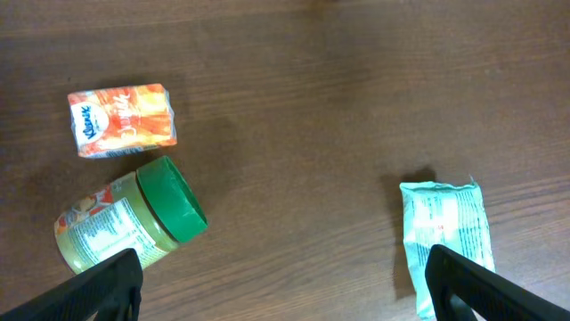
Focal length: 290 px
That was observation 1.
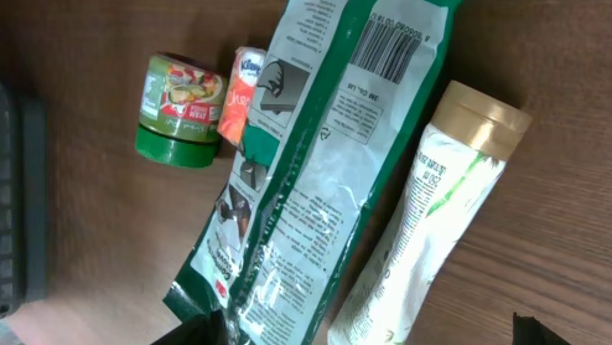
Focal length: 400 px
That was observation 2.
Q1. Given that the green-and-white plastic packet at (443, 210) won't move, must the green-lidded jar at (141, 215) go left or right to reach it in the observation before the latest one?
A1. right

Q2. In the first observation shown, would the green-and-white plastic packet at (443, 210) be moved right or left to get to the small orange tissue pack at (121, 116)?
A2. left

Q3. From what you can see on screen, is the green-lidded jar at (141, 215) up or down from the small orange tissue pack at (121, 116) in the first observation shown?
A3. down

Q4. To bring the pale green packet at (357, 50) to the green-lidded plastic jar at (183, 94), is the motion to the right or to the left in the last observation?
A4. left

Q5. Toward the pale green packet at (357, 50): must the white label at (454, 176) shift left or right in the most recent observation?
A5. left

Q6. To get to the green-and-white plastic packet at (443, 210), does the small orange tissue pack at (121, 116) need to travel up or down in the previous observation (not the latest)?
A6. down

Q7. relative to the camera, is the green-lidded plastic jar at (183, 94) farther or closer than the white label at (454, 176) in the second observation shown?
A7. farther

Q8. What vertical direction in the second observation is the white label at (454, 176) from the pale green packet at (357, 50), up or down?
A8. down

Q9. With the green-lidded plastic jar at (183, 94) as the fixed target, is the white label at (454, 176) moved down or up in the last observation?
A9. up

